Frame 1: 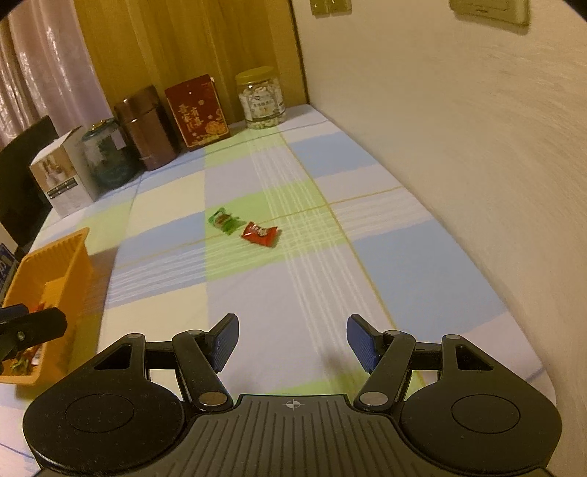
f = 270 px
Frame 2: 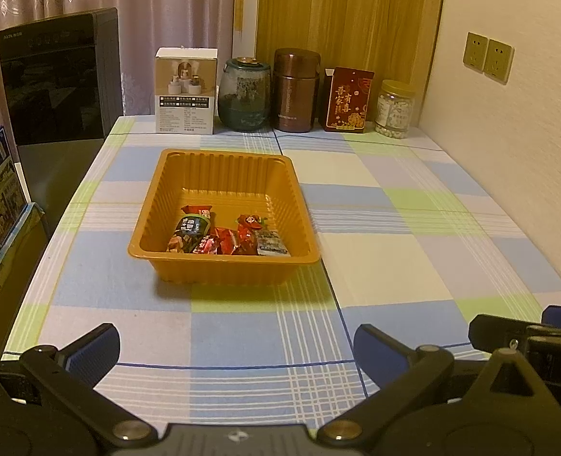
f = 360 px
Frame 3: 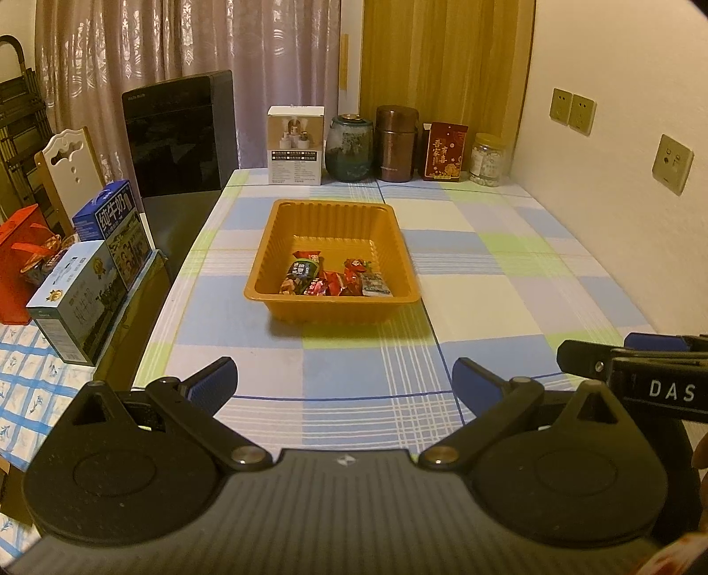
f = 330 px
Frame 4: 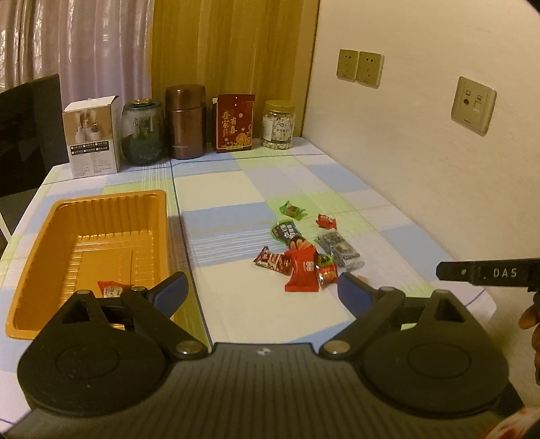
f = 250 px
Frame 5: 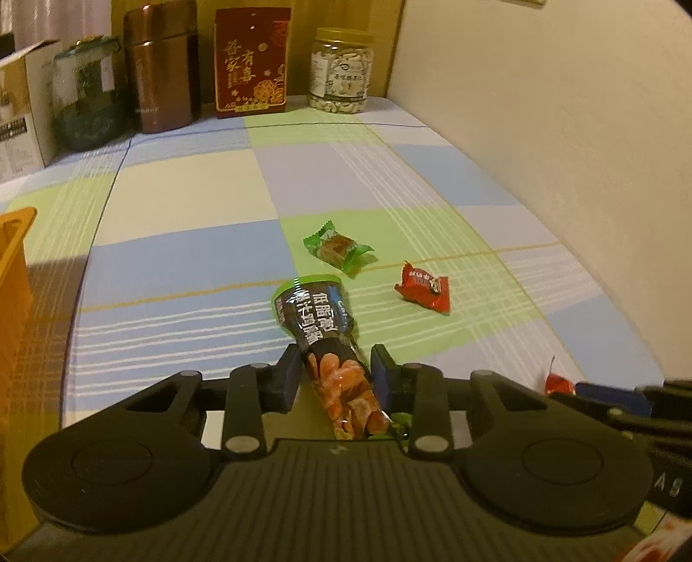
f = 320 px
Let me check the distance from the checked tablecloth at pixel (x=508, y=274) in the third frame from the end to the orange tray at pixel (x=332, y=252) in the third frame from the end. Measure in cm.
That's roughly 32.0 centimeters.

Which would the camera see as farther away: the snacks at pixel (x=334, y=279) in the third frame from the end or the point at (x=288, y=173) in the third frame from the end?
The point at (x=288, y=173) in the third frame from the end is deeper.

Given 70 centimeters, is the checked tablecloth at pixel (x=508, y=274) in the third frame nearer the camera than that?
yes

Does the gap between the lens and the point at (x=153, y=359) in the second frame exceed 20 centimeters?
yes

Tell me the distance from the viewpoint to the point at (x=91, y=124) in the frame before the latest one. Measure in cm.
It's about 46.7 centimeters away.

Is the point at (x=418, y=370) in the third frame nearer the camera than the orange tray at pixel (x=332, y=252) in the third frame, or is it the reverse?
Looks like the point at (x=418, y=370) in the third frame.

